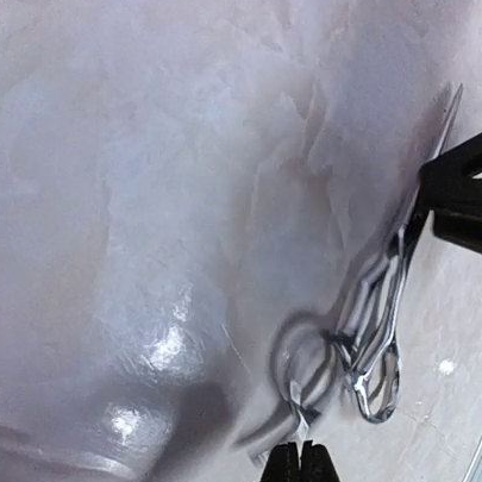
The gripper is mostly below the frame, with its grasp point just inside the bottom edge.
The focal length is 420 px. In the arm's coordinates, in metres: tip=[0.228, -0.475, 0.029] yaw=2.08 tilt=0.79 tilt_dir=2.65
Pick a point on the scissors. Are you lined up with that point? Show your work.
Scissors: pixel (306, 374)
Spot straight below the gripper: (248, 432)
Offset right in the picture ≈ 0.022 m
Offset up in the picture ≈ 0.013 m
Picture right, in the arm's axes = (cos(yaw), sin(yaw)) = (cos(2.08), sin(2.08)) = (-0.487, 0.873)
Picture up, in the arm's axes = (-sin(yaw), cos(yaw)) = (-0.873, -0.487)
Move = offset right × picture right + offset up × picture up = 0.022 × (-0.487, 0.873) + 0.013 × (-0.873, -0.487) = (-0.022, 0.013) m
New position = tip + move = (0.228, -0.475) + (-0.022, 0.013) = (0.206, -0.462) m
Length of the move = √((-0.022)² + 0.013²) = 0.026 m
Lined up (within 0.02 m)? 0.026 ≥ 0.02, so no
